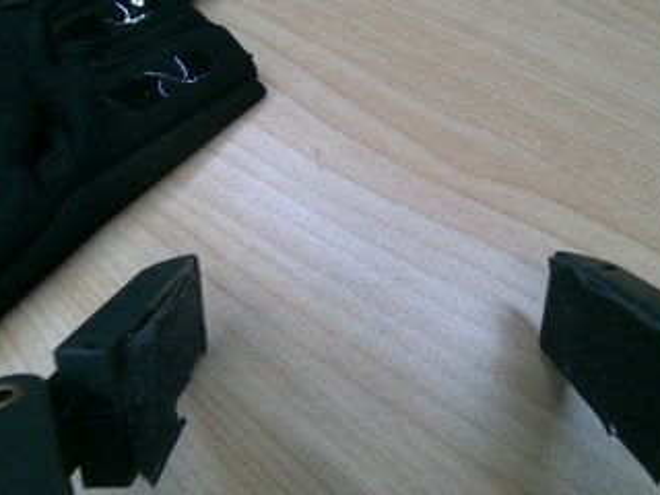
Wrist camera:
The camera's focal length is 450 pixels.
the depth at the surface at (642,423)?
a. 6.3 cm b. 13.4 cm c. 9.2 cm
a. 6.3 cm
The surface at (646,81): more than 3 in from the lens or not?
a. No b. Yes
b. Yes
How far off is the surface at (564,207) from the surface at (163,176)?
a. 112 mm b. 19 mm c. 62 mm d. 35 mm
a. 112 mm
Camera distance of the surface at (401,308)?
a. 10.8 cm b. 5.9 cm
a. 10.8 cm
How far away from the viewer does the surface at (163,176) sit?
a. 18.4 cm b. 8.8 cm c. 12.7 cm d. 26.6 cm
c. 12.7 cm
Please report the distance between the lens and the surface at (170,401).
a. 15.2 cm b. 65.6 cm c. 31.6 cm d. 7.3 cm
d. 7.3 cm
